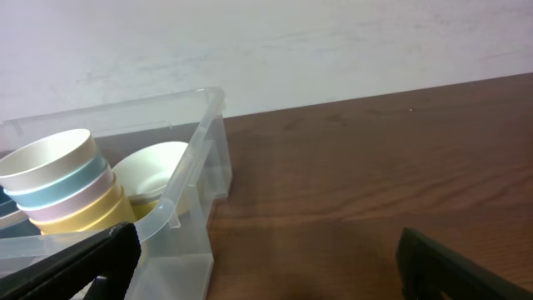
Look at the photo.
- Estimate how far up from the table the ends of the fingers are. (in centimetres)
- 16.8cm
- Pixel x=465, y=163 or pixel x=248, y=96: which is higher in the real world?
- Pixel x=248, y=96
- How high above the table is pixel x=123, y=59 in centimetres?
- 16.8cm
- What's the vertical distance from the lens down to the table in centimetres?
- 24.6cm
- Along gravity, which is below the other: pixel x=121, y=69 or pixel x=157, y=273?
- Pixel x=157, y=273
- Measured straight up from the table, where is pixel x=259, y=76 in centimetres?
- 8.6cm
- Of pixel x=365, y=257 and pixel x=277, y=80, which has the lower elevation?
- Pixel x=365, y=257
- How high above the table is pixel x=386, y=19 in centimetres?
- 15.1cm
